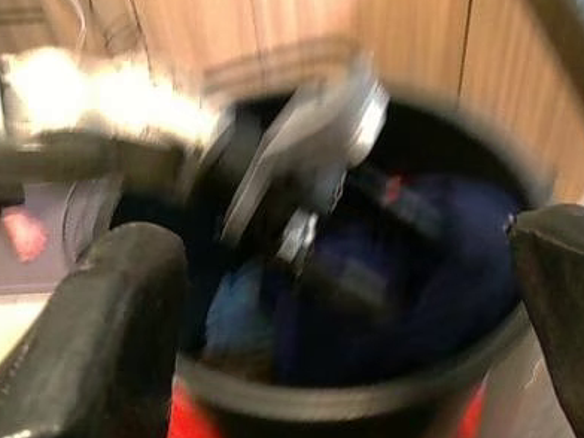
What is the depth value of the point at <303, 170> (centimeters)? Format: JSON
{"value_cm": 28.5}

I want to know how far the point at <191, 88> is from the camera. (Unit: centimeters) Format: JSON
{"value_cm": 31.3}

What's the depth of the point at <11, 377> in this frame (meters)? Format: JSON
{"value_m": 0.061}

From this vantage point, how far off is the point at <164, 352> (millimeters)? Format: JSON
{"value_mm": 83}

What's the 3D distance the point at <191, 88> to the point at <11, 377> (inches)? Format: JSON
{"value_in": 10.5}

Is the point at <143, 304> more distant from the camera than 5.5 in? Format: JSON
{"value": false}

